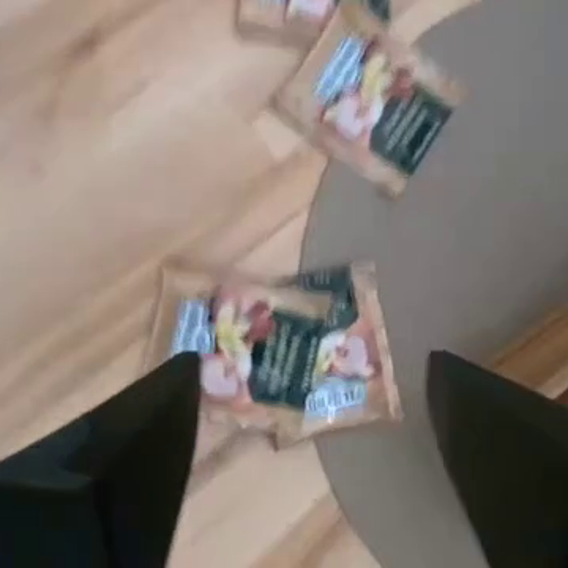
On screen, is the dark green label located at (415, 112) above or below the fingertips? above
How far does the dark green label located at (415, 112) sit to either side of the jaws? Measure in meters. right 0.061 meters
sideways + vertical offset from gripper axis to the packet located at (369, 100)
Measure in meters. right 0.037 meters, up 0.057 meters
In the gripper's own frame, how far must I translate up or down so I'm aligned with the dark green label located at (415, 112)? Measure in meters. up 0.051 meters
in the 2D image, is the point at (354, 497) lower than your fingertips yes
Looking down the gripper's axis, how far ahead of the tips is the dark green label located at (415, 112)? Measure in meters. 0.169 meters
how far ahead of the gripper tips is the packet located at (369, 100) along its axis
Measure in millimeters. 165 millimeters
